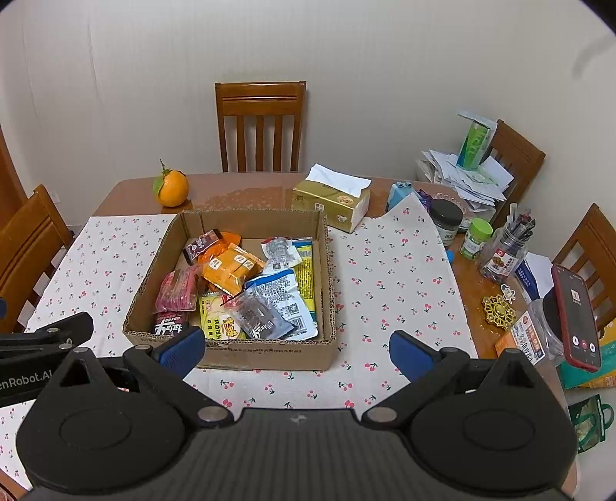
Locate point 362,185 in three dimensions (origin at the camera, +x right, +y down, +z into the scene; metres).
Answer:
(0.131, -0.160, 0.559)

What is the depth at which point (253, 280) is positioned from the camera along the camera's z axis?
411 mm

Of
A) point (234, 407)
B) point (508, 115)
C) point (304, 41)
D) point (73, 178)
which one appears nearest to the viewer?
point (234, 407)

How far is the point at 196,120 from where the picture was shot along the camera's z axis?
116.9 cm

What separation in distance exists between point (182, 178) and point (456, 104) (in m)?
1.282

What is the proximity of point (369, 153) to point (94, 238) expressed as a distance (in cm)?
123.1

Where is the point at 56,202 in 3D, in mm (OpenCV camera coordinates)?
(-1677, -426, 1436)

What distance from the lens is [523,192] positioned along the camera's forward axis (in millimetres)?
979

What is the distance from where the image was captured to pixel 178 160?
1.308 m

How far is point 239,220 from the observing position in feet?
1.585

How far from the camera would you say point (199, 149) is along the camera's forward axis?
1.279m

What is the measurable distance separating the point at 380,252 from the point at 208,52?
112.1 centimetres

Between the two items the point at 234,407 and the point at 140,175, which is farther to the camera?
the point at 140,175

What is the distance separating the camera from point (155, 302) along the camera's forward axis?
376 mm

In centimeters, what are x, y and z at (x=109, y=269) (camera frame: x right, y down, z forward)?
(-35.4, 1.0, 45.6)

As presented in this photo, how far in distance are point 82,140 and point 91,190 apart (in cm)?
34.5

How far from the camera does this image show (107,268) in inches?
18.00

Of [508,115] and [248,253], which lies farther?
[508,115]

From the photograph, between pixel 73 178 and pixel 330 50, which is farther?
pixel 73 178

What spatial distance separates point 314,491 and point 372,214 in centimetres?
60.2

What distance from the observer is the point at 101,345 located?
350 mm

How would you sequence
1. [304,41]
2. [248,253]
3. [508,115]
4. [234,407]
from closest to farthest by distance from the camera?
[234,407] < [248,253] < [304,41] < [508,115]

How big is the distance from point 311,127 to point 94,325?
118.6cm
